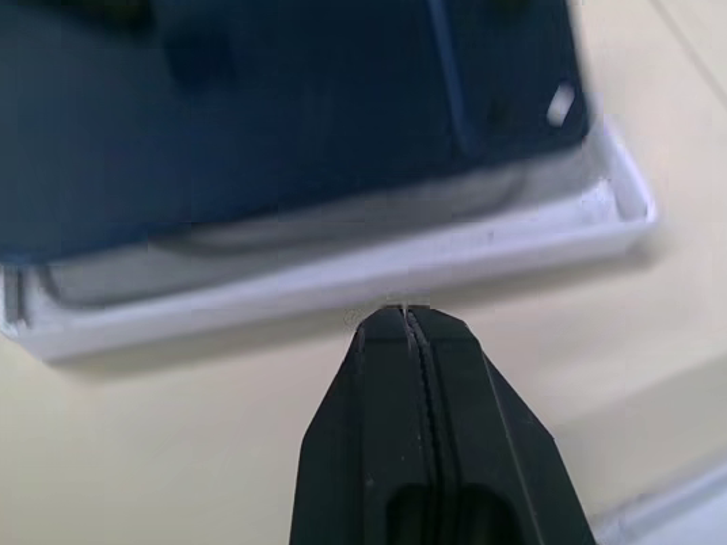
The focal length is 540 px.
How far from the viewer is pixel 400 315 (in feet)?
0.279

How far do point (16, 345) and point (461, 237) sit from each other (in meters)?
0.133

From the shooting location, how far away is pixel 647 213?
0.185 m

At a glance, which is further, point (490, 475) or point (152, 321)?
point (152, 321)

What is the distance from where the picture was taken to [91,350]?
142 mm

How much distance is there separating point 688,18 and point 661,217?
0.401 feet

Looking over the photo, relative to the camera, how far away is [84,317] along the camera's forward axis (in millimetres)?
141

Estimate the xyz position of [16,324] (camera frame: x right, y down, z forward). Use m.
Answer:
(-0.093, 0.014, 0.141)

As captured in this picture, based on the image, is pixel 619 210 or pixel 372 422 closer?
pixel 372 422

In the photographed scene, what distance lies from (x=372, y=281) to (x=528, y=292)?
5.0cm

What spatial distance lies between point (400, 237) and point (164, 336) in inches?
3.02

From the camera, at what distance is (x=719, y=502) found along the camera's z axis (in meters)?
0.147

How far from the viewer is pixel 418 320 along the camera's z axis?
0.084 m

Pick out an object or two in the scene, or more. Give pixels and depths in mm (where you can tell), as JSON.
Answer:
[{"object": "box wall", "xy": [338, 279], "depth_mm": 156}, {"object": "phone", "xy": [243, 96]}]

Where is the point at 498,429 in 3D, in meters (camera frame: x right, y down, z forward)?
(0.016, 0.019, 0.064)

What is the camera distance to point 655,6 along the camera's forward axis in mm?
247

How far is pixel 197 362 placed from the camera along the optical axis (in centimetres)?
14.4
